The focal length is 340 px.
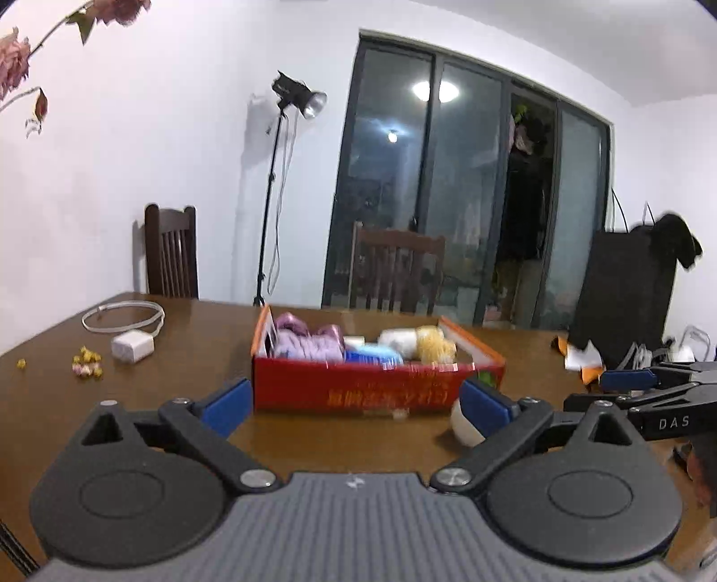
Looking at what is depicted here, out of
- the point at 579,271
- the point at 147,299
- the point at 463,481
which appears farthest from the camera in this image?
the point at 579,271

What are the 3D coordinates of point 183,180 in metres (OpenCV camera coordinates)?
(-0.631, -0.432, 1.048)

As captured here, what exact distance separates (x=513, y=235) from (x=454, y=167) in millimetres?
776

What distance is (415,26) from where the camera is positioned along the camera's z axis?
1.757 meters

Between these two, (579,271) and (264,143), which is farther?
(579,271)

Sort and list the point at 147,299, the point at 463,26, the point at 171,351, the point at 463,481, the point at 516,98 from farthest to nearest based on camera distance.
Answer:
1. the point at 516,98
2. the point at 463,26
3. the point at 147,299
4. the point at 171,351
5. the point at 463,481

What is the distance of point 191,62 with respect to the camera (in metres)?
0.819

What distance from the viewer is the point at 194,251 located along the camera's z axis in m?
1.139

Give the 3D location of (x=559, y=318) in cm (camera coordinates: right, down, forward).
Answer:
(176.0, 16.7, 253.6)

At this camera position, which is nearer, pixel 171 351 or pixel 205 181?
pixel 171 351

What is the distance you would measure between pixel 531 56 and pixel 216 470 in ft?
9.864

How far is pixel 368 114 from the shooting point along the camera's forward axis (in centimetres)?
201.5

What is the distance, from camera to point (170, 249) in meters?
0.960

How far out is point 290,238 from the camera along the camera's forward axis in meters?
2.010

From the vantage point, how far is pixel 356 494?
0.056 m

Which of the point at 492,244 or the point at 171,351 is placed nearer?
the point at 171,351

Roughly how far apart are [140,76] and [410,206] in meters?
1.872

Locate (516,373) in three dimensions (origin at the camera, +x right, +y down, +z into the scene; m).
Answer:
(0.300, 0.139, 0.570)

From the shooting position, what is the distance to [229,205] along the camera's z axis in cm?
175.7

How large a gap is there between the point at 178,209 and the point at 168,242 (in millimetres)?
207

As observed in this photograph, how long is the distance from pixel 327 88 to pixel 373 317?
184.9 cm

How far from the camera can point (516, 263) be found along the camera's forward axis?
261.6 centimetres

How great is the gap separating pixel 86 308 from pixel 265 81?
71.98 inches
